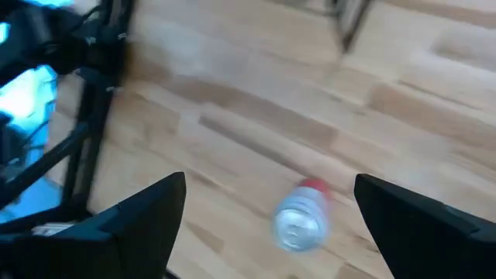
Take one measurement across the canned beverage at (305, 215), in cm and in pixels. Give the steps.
Physical size: about 6.3 cm
Opposite edges: (274, 215), (328, 215)
Size in the image = 328 - 274 = 54 px
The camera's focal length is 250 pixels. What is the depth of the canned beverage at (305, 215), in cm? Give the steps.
Depth = focal length * physical size / size in the image = 250 * 6.3 / 54 = 29.2 cm
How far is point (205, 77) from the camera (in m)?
0.45
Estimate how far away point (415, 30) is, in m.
0.33
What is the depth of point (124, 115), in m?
0.53
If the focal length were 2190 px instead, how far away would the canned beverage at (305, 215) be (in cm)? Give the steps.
Depth = focal length * physical size / size in the image = 2190 * 6.3 / 54 = 255.5 cm
